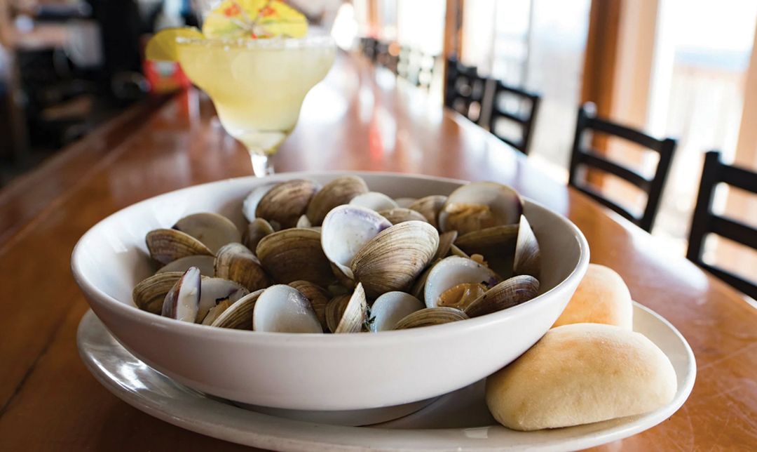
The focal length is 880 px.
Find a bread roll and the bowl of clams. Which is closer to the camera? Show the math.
Bread roll: at (581, 379), depth ≈ 39.2 cm
Bowl of clams: at (329, 286), depth ≈ 47.1 cm
Depths: 39.2 < 47.1
Closer to the camera: bread roll
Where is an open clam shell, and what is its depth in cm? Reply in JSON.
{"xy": [395, 257], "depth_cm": 44.1}
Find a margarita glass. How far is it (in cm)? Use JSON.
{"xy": [256, 85], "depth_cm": 64.4}
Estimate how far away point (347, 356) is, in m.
0.36
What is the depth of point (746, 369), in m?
0.47
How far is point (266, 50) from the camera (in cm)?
62.3
